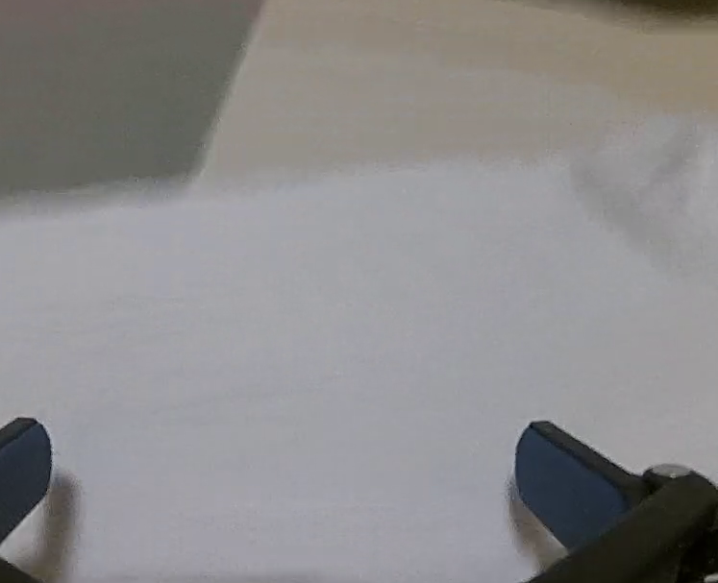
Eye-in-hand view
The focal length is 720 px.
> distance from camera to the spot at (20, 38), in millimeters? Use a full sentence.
The estimated depth of the spot at (20, 38) from the camera is 251 millimeters.
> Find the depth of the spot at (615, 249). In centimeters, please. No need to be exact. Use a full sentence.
Along the camera's viewing axis, the spot at (615, 249) is 20 centimeters out.
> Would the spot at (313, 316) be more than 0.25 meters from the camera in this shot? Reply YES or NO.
NO
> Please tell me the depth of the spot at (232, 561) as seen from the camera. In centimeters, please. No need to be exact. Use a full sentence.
Measured from the camera, the spot at (232, 561) is 14 centimeters away.
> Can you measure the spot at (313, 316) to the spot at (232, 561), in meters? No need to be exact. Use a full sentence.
The direct distance between the spot at (313, 316) and the spot at (232, 561) works out to 0.06 meters.
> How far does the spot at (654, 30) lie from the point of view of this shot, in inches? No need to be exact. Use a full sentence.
The distance between the lens and the spot at (654, 30) is 11 inches.
